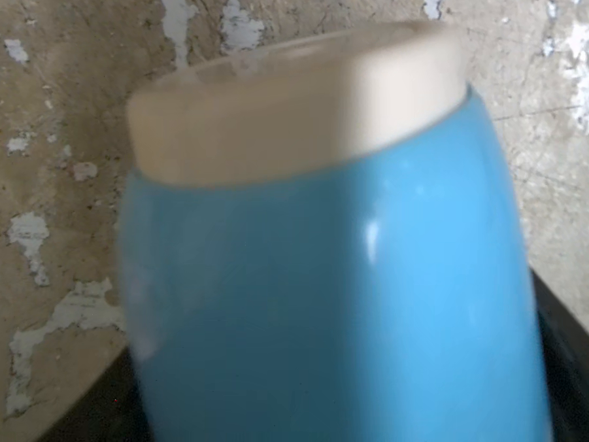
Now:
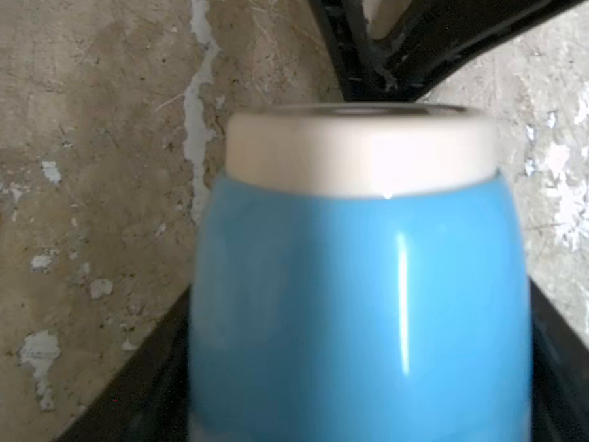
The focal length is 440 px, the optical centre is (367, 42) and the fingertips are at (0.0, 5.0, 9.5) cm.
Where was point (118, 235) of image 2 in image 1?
[98, 118]
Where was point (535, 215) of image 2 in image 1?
[549, 97]
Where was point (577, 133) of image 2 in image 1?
out of view
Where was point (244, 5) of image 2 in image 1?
out of view
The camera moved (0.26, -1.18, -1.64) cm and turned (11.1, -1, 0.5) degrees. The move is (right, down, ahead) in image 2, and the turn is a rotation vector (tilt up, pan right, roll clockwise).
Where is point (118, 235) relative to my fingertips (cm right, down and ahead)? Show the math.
In image 1: (98, 118)
Lens distortion: small, but non-square pixels can throw off triangulation
Depth ≈ 14.5 cm
Right of the camera ≈ -8.2 cm
Down from the camera ≈ 6.0 cm
From the fingertips = (right, down, depth) - fingertips = (-8.2, 6.0, 14.5) - (0.0, 5.0, 9.5) = (-8.2, 1.0, 5.0) cm
Between the fingers? no
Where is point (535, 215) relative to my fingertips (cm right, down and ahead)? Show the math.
In image 1: (549, 97)
Lens distortion: small
Corrected for the turn = (549, 97) rotated by (-11.1, 1, -0.5) degrees = (567, 186)
Parallax in x = 567 - 535 = 32 px
Pixels from centre = 567 - 367 = 200 px
Depth = (focal length × move right - pixels from centre × move ahead) / parallax = (440 × 0.26 - 200 × (-1.64)) / 32 = (114.4 - (-328)) / 32 = 442.4 / 32 = 13.8 cm
Right of the camera ≈ 5.3 cm
Down from the camera ≈ 5.1 cm
From the fingertips = (right, down, depth) - fingertips = (5.3, 5.1, 13.8) - (0.0, 5.0, 9.5) = (5.3, 0.1, 4.3) cm
Between the fingers? no
